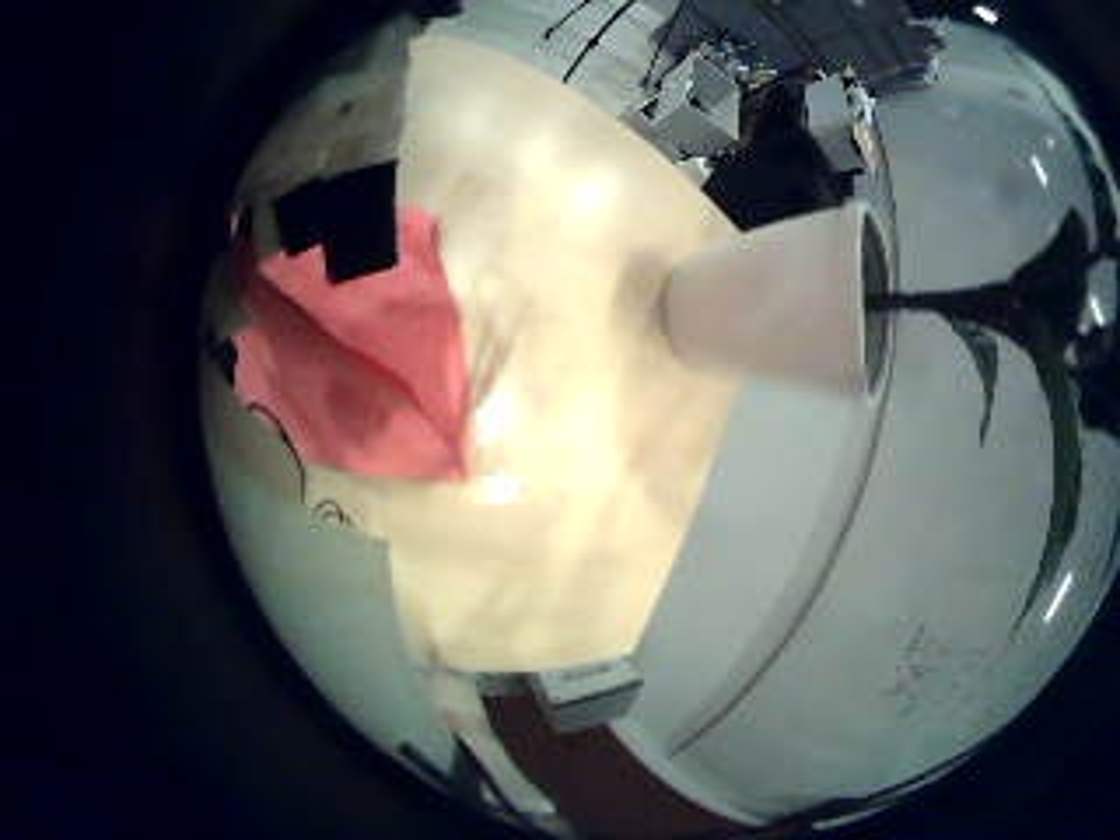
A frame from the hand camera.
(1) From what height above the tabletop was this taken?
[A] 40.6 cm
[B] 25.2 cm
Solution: [B] 25.2 cm
